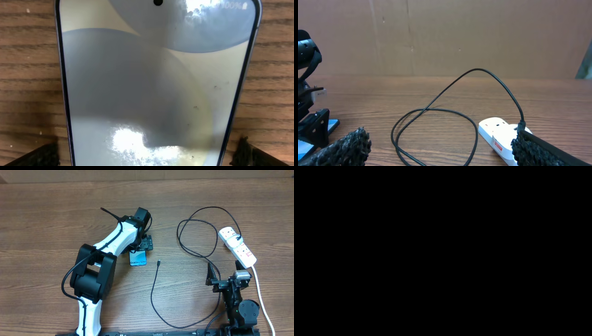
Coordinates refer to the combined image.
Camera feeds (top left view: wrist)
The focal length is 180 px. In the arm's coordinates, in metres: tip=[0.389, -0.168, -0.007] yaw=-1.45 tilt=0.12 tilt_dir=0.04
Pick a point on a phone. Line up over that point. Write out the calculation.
Phone: pixel (152, 102)
Where the gripper would land: (139, 154)
Gap right in the picture ≈ 0.005 m
Gap up in the picture ≈ 0.032 m
Picture right, in the arm's axes = (cos(yaw), sin(yaw)) = (cos(-1.45), sin(-1.45)) = (0.121, -0.993)
Picture up, in the arm's axes = (-sin(yaw), cos(yaw)) = (0.993, 0.121)
Move = gap right · picture right + gap up · picture up = 0.005 · (0.121, -0.993) + 0.032 · (0.993, 0.121) = (0.032, -0.001) m
New position = tip + move = (0.389, -0.168) + (0.032, -0.001) = (0.421, -0.169) m
Distance to move = √(0.032² + (-0.001)²) = 0.032 m
Lined up already (within 0.02 m)? 0.032 ≥ 0.02, so no
